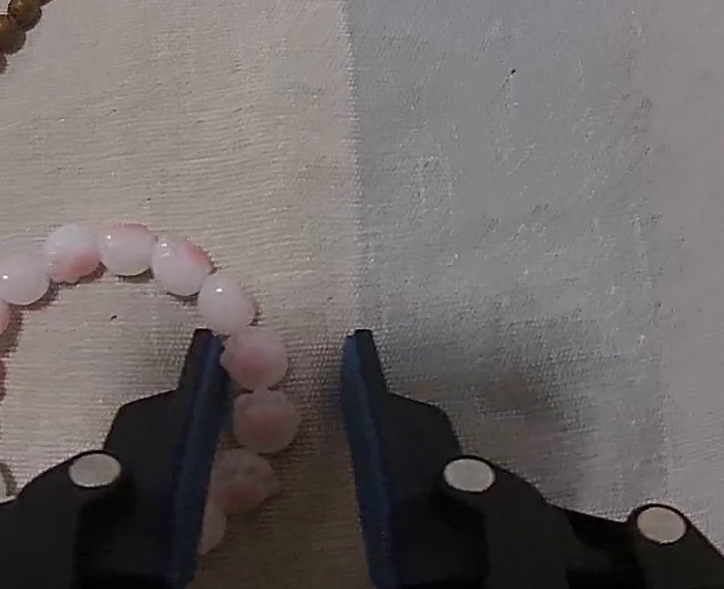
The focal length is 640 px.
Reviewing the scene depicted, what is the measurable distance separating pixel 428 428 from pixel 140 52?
0.332ft

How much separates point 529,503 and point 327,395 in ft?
0.165

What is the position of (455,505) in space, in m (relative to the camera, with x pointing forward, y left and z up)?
(0.079, -0.012, -0.028)

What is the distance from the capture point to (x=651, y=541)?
73 mm

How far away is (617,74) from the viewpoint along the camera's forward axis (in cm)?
13.6

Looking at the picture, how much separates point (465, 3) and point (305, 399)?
0.096 meters

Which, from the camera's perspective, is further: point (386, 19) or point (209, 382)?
point (386, 19)

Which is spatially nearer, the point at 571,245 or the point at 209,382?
the point at 209,382

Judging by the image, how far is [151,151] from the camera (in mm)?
126

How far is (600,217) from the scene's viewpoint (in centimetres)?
13.0

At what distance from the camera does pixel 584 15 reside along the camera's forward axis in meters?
0.139

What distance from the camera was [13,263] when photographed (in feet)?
0.383

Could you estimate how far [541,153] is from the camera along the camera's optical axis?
0.431ft

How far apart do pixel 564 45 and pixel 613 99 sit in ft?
0.057

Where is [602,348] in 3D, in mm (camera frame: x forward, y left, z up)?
(125, -49, -12)

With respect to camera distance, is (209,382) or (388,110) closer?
(209,382)

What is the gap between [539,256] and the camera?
0.127 metres

